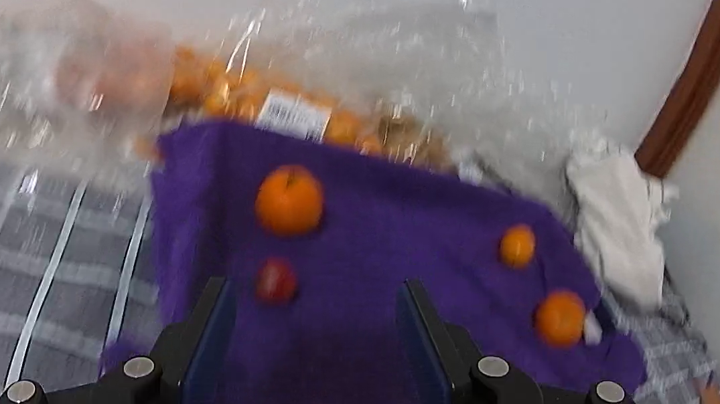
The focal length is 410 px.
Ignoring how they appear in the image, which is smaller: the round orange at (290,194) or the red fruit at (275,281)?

red fruit

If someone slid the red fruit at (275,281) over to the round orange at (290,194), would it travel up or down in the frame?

up

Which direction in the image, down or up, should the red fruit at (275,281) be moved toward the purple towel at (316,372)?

down

